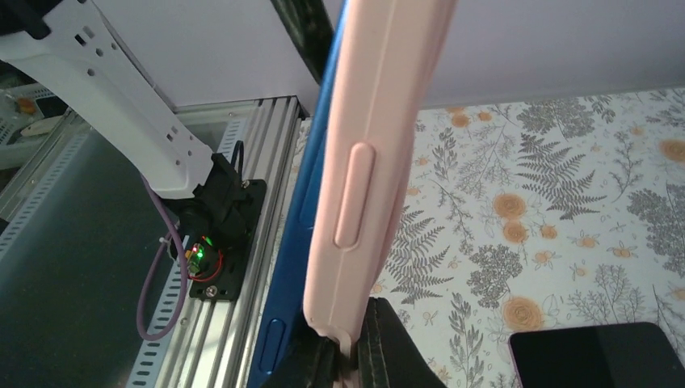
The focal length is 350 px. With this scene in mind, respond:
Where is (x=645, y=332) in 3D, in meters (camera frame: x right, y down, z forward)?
(0.305, 0.137, 0.347)

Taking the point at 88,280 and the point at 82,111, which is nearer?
the point at 82,111

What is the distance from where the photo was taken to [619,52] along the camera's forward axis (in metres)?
0.55

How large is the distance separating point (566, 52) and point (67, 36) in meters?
0.65

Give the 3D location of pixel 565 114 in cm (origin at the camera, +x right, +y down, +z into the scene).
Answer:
(34.5, -12.9, 53.5)

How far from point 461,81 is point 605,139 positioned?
241mm

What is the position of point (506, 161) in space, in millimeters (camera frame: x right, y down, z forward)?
(238, -53, 508)

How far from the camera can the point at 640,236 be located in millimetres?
409

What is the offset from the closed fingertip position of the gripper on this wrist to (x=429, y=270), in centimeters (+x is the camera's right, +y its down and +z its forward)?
(10.6, 5.8, 34.1)

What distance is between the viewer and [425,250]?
453mm

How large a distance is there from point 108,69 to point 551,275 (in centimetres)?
49.5

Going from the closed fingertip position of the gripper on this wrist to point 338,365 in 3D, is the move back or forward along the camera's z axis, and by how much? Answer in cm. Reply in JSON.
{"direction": "back", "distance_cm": 2.3}

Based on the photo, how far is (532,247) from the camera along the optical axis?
0.43 m

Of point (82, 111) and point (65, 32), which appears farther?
point (82, 111)

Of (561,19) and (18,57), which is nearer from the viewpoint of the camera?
(18,57)

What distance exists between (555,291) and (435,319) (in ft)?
0.46

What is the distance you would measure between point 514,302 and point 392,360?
0.39 m

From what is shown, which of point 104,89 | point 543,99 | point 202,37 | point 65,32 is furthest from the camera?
point 202,37

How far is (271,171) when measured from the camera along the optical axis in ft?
1.93

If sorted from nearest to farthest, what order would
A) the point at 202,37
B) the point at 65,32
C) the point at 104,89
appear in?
the point at 65,32, the point at 104,89, the point at 202,37

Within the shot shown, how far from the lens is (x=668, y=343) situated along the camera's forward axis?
33.9cm

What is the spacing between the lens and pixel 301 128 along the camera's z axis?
0.64m

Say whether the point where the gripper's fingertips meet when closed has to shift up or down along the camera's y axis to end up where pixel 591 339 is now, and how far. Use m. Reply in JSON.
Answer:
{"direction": "down", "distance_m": 0.112}

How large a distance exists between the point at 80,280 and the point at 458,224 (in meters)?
0.57

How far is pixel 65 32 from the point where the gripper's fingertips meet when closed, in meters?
0.30

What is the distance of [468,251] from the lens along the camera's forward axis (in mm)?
440

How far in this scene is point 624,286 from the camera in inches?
15.05
